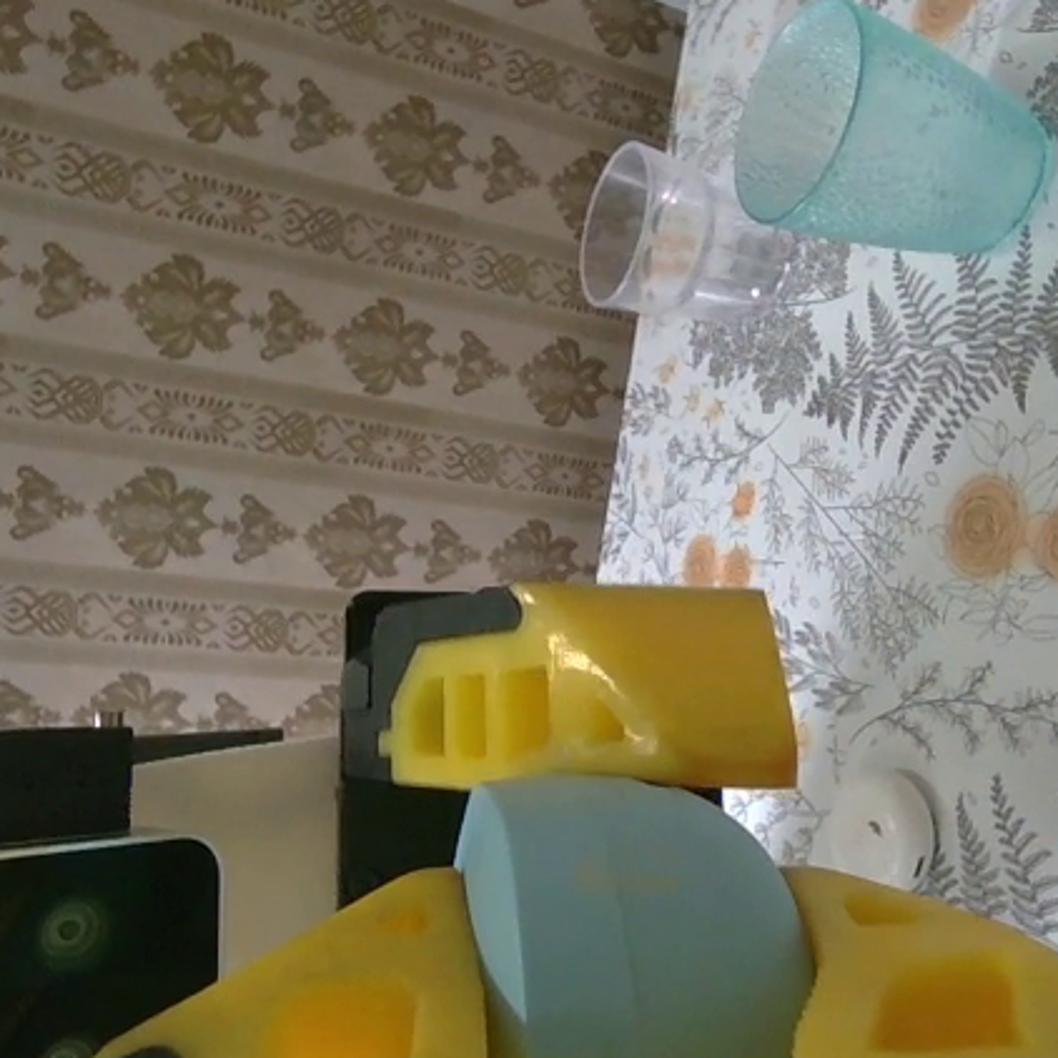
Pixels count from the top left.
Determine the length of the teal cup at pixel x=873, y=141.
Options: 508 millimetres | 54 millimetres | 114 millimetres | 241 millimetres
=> 114 millimetres
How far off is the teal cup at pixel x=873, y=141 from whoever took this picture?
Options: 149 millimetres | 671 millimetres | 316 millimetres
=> 316 millimetres
